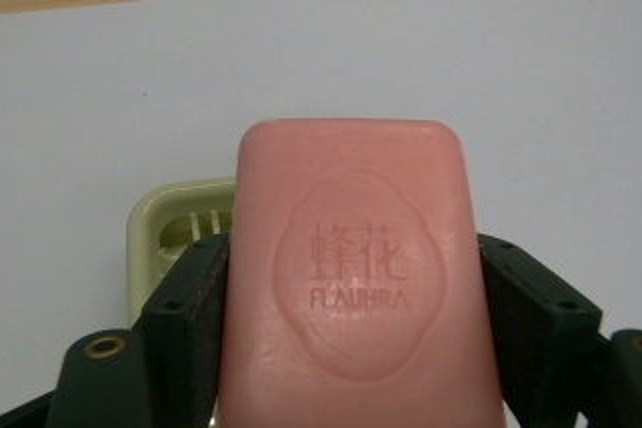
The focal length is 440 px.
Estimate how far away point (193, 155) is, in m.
0.227
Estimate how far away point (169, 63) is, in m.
0.259
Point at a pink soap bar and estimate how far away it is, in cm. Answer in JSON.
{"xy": [359, 301], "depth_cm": 7.1}
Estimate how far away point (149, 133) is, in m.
0.231
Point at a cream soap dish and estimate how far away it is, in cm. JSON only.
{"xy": [169, 227], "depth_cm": 18.2}
